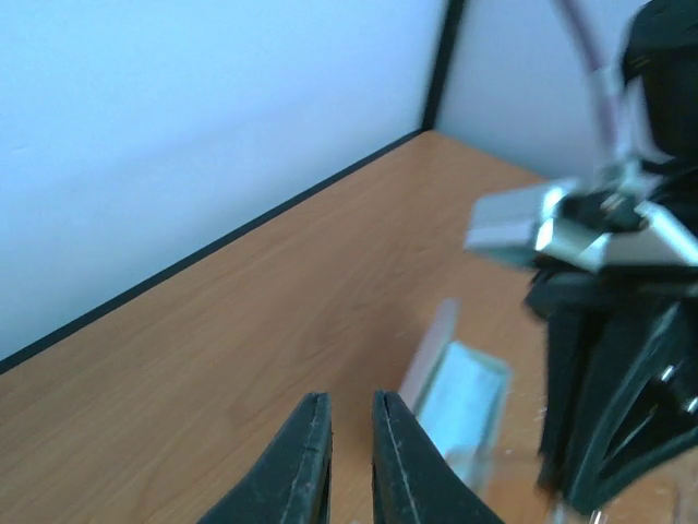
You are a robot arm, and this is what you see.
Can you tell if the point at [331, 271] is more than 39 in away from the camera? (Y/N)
N.
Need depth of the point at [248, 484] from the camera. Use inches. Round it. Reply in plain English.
Relative to the camera, the point at [248, 484] sits at a depth of 2 in.
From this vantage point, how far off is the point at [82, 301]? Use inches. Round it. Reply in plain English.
In camera coordinates, the point at [82, 301] has a depth of 19 in.
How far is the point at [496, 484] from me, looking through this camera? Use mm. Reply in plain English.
The point at [496, 484] appears at a camera distance of 377 mm.
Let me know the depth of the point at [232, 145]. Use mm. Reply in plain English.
The distance from the camera to the point at [232, 145] is 536 mm.
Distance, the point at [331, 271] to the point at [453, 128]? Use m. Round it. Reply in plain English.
The distance from the point at [331, 271] to the point at [453, 128] is 0.53 m.
